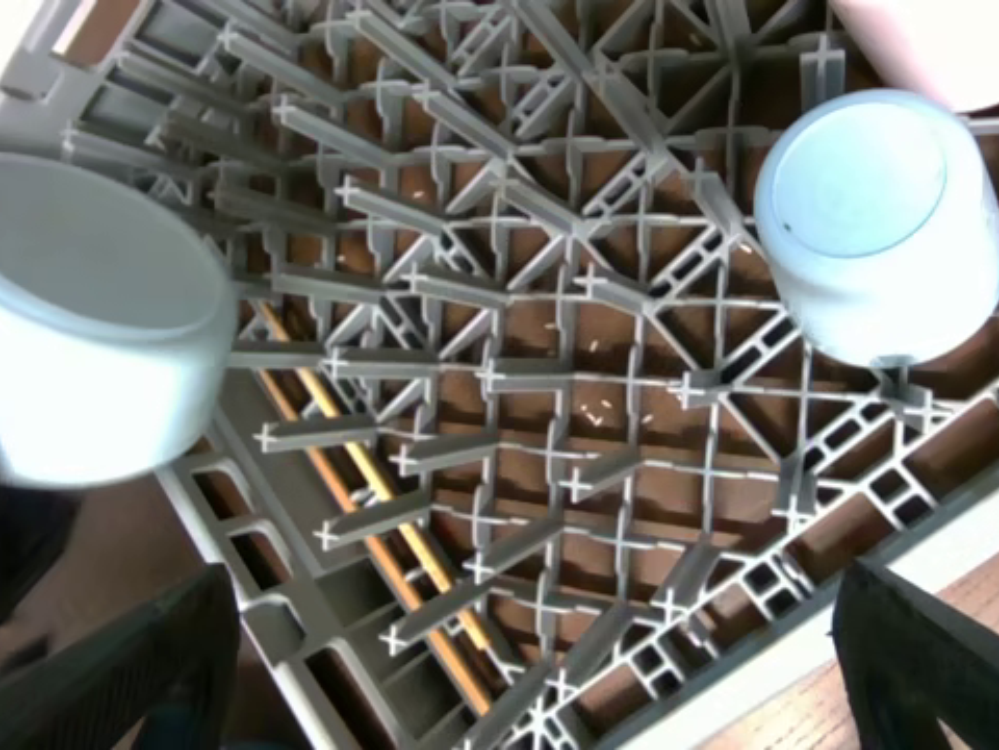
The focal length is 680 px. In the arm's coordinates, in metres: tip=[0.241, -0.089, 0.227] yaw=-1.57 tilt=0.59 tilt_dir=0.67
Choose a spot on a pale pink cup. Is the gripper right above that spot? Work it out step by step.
Pale pink cup: at (960, 51)
Spot straight below the gripper: (734, 463)
Gap right in the picture ≈ 0.079 m
Gap up in the picture ≈ 0.144 m
Picture right, in the arm's axes = (cos(yaw), sin(yaw)) = (cos(-1.57), sin(-1.57)) = (0.001, -1.000)
Picture up, in the arm's axes = (-sin(yaw), cos(yaw)) = (1.000, 0.001)
Move = gap right * picture right + gap up * picture up = 0.079 * (0.001, -1.000) + 0.144 * (1.000, 0.001) = (0.144, -0.079) m
Target = tip + move = (0.241, -0.089) + (0.144, -0.079) = (0.385, -0.168) m
Distance to move = sqrt(0.144^2 + (-0.079)^2) = 0.164 m
Lined up (within 0.02 m)? 0.164 >= 0.02, so no
